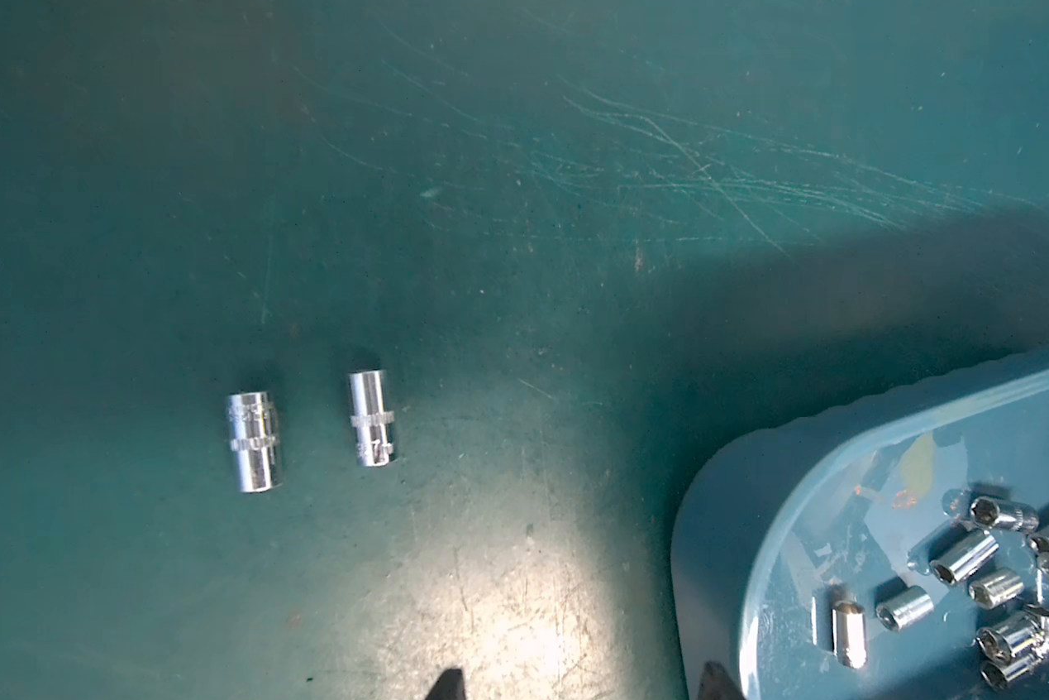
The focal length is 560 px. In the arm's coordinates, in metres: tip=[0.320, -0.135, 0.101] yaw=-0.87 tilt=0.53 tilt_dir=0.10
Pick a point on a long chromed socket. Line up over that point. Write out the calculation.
Long chromed socket: at (369, 412)
Going straight down, the gripper lands at: (502, 496)
Offset right in the image ≈ -0.037 m
Offset up in the image ≈ 0.029 m
Image right, in the arm's axes = (cos(yaw), sin(yaw)) = (cos(-0.87), sin(-0.87)) = (0.645, -0.764)
Image up, in the arm's axes = (-sin(yaw), cos(yaw)) = (0.764, 0.645)
Move = offset right × image right + offset up × image up = -0.037 × (0.645, -0.764) + 0.029 × (0.764, 0.645) = (-0.002, 0.047) m
Target = tip + move = (0.320, -0.135) + (-0.002, 0.047) = (0.318, -0.088) m
Distance to move = √((-0.002)² + 0.047²) = 0.047 m
Lined up before moving (within 0.02 m)? 0.047 ≥ 0.02, so no
